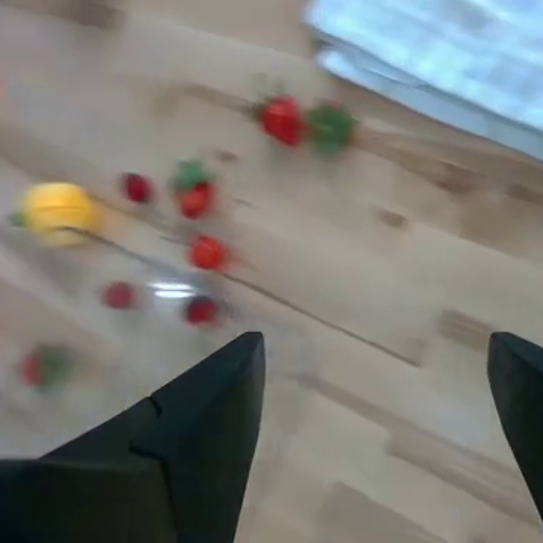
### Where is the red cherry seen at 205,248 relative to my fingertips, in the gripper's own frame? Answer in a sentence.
It's 10.9 cm to the left, 5.3 cm down and 23.7 cm forward in the gripper's frame.

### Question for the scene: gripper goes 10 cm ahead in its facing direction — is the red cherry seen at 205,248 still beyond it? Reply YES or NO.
YES

